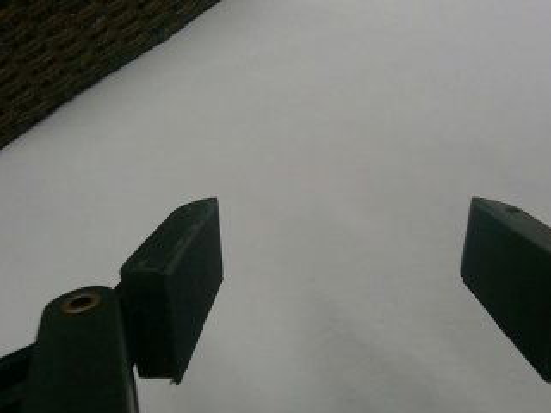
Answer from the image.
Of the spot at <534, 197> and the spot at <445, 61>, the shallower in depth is the spot at <534, 197>.
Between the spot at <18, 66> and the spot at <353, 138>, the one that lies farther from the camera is the spot at <18, 66>.
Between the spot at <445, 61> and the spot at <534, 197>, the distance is 4.8 inches.
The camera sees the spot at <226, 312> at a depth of 7.7 inches.
